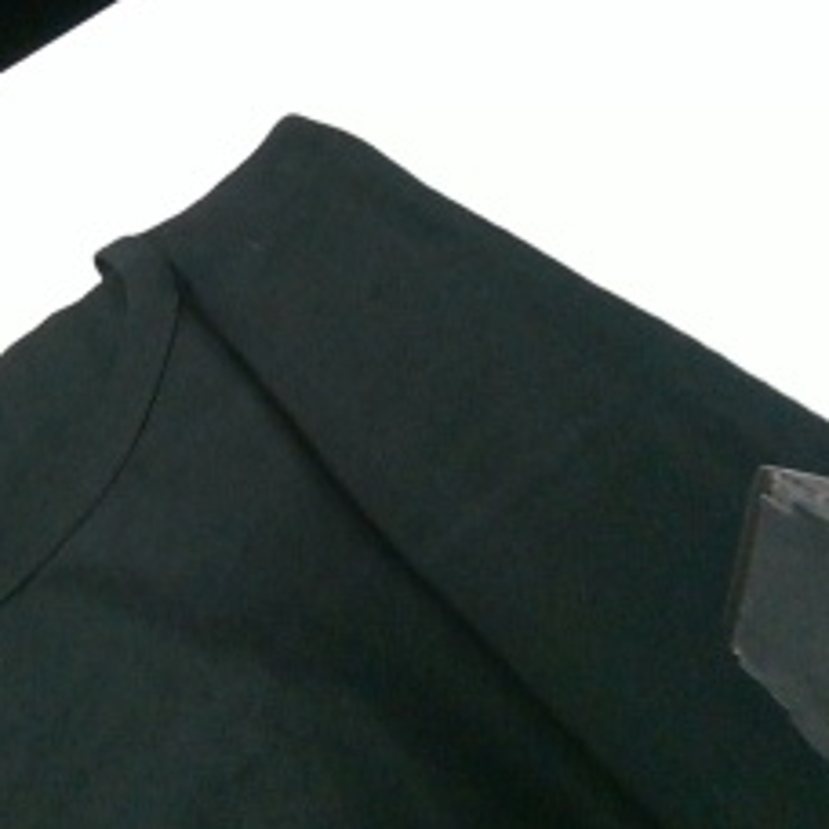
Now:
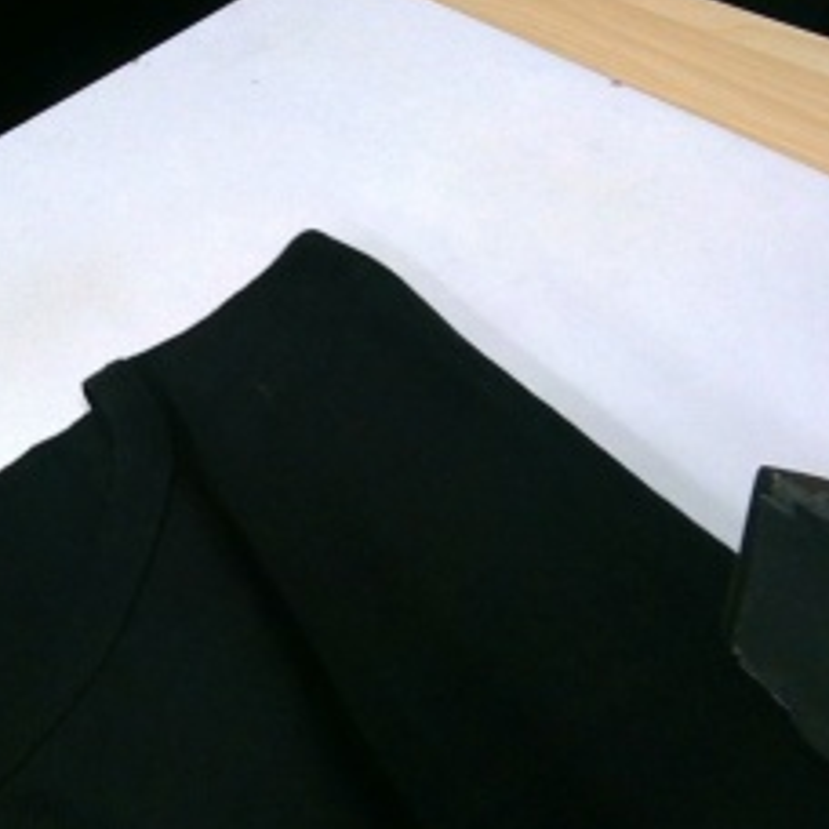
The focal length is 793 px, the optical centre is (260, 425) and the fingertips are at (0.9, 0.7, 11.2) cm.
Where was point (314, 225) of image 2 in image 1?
[295, 110]
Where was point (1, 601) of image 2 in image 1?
[29, 435]
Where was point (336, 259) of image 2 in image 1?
[317, 135]
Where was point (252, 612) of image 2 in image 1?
[255, 412]
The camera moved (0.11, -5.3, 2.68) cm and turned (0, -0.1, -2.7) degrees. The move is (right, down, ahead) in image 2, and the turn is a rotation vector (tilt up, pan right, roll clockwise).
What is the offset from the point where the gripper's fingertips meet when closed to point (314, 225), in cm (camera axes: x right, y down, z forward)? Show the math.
In image 1: (295, 110)
Lens distortion: small
Without the rotation = (295, 110) rotated by (0, 0.1, 2.7) degrees = (311, 112)
Parallax in y = 112 − 225 = -113 px
Pixels from centre = 112 − 425 = -313 px
Depth = (focal length × move down − pixels from centre × move ahead) / parallax = (793 × (-5.3) − (-313) × 2.68) / (-113) = (-4202.9 − (-838.84)) / (-113) = -3364.06 / (-113) = 29.8 cm
Right of the camera = (x − centre x) × depth / focal length = (314 − 260) × 29.8 / 793 = 2.0 cm
Down from the camera = (y − centre y) × depth / focal length = (225 − 425) × 29.8 / 793 = -7.5 cm
Offset = (right, down, depth) − fingertips = (2.0, -7.5, 29.8) − (0.9, 0.7, 11.2) = (1.1, -8.2, 18.6) cm
Between the fingers? no
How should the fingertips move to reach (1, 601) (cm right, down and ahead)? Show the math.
In image 1: (29, 435)
Lens distortion: small
Without the rotation = (29, 435) rotated by (0, 0.1, 2.7) degrees = (30, 424)
Parallax in y = 424 − 601 = -177 px
Pixels from centre = 424 − 425 = -1 px
Depth = (focal length × move down − pixels from centre × move ahead) / parallax = (793 × (-5.3) − (-1) × 2.68) / (-177) = (-4202.9 − (-2.68)) / (-177) = -4200.22 / (-177) = 23.7 cm
Right of the camera = (x − centre x) × depth / focal length = (1 − 260) × 23.7 / 793 = -7.7 cm
Down from the camera = (y − centre y) × depth / focal length = (601 − 425) × 23.7 / 793 = 5.3 cm
Offset = (right, down, depth) − fingertips = (-7.7, 5.3, 23.7) − (0.9, 0.7, 11.2) = (-8.6, 4.6, 12.5) cm
Between the fingers? no
